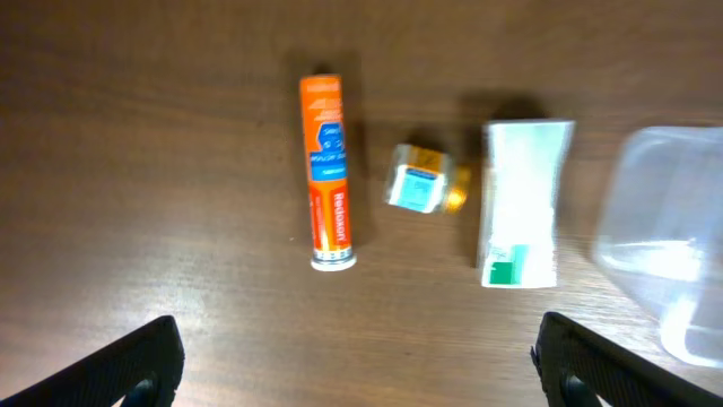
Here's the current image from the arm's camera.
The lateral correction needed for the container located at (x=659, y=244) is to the right.
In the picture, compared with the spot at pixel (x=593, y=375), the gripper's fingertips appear higher.
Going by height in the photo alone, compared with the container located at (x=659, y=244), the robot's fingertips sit lower.
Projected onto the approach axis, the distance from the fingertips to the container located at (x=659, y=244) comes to 17.1 centimeters.
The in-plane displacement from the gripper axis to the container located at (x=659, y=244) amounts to 23.2 centimeters right and 8.1 centimeters down.
